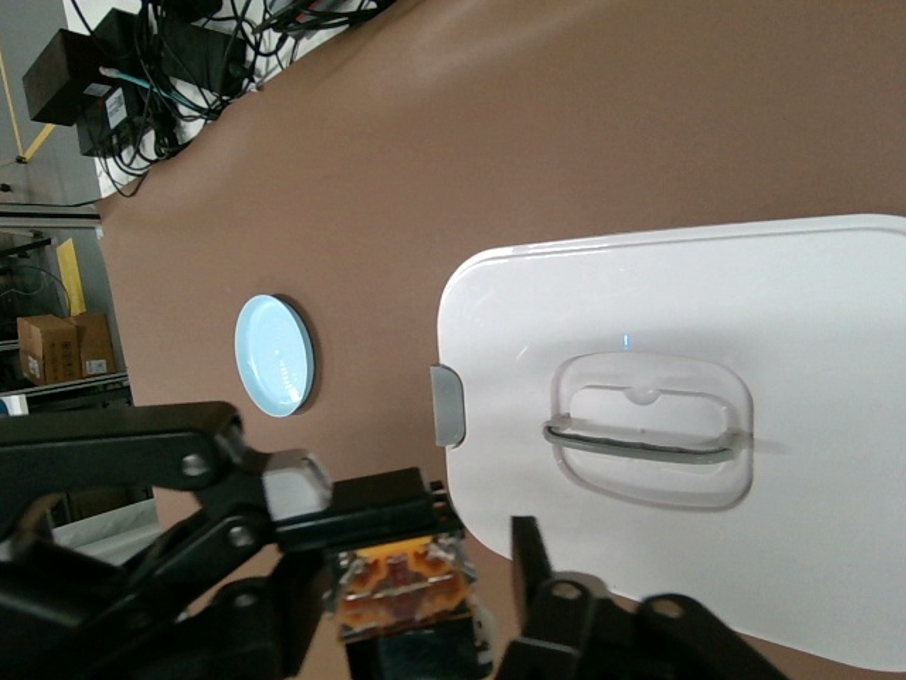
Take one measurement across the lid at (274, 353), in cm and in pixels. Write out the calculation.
True size ≈ 18.3 cm
Edge pixels: (268, 297), (281, 415)
Size in the image = √((281 − 268)² + (415 − 297)²) = 119 px
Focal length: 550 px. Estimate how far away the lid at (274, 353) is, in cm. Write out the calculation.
Distance = focal length × true size / size in the image = 550 × 18.3 / 119 = 84.6 cm
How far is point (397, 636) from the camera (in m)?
0.124
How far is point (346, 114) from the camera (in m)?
0.676
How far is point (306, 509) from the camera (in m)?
0.128
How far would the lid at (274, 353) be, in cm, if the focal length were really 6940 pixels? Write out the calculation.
Distance = focal length × true size / size in the image = 6940 × 18.3 / 119 = 1067.2 cm
